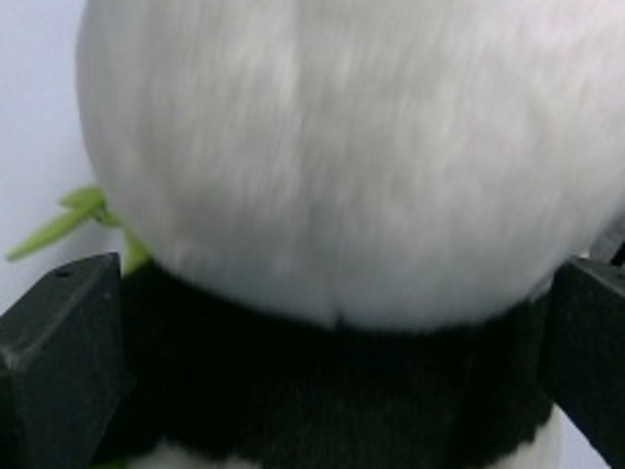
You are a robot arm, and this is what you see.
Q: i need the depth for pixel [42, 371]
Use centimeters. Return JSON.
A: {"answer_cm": 6.8}
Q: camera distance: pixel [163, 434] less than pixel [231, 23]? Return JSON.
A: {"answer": false}
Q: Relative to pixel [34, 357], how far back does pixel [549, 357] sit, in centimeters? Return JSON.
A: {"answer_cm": 3.3}
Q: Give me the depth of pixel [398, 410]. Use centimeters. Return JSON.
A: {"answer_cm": 11.3}
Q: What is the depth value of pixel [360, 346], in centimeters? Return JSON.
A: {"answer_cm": 11.3}
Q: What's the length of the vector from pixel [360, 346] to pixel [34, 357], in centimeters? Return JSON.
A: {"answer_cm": 6.2}
